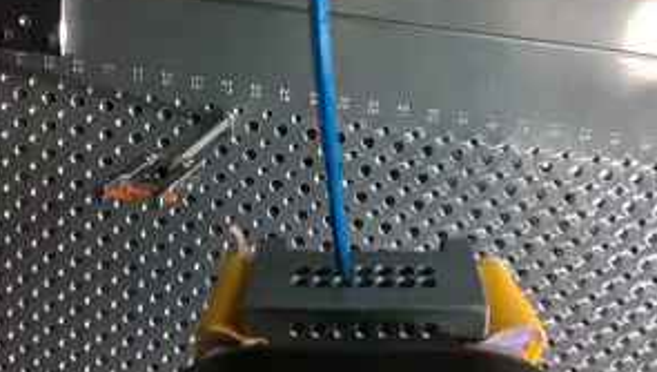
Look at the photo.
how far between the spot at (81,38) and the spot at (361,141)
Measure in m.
Roughly 0.198 meters
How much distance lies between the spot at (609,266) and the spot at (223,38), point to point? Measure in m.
Roughly 0.306 meters
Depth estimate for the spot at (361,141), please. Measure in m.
Roughly 0.454 meters
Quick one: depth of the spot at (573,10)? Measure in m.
Roughly 0.413 meters
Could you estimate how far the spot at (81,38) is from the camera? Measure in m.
Roughly 0.452 meters
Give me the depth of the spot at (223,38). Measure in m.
Roughly 0.442 meters
